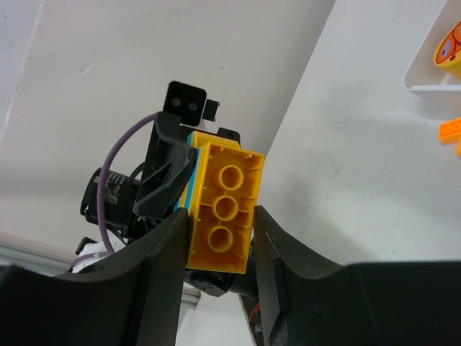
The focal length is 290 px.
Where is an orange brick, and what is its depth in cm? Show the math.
Location: (449, 130)
Endpoints: (449, 121), (449, 143)
Span in the image = 143 - 121 = 22 px
Actual span: about 1.9 cm
Distance from the camera = focal length * actual span / span in the image = 290 * 1.9 / 22 = 25.0 cm
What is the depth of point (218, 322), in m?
0.579
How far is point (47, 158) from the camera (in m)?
0.635
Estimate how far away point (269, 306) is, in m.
0.080
